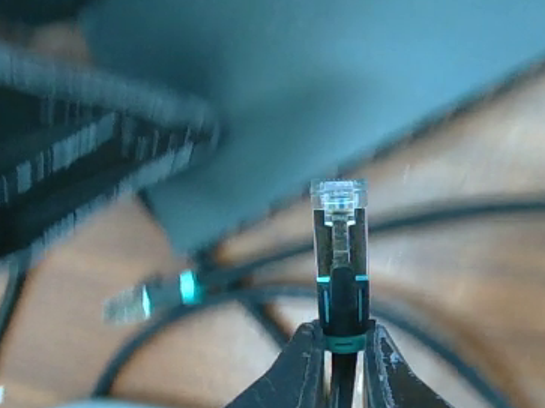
Check if the box seen at (355, 32) is closer to camera than the plug seen at (338, 233).
no
How far off is the point at (233, 332) from whoever took this picture? Use mm.
241 millimeters
Tell me: the point at (107, 57) or the point at (476, 171), which is nearer the camera?
the point at (476, 171)
How much distance lies between the plug seen at (338, 233) and the box seen at (355, 32), point to point? Use mm.
88 millimeters
Work out how much farther the point at (122, 23) lies from the camera than the point at (296, 72) does. Use mm.
34 millimeters
What is the distance between the camera and the point at (427, 104)? Use mm.
180 millimeters
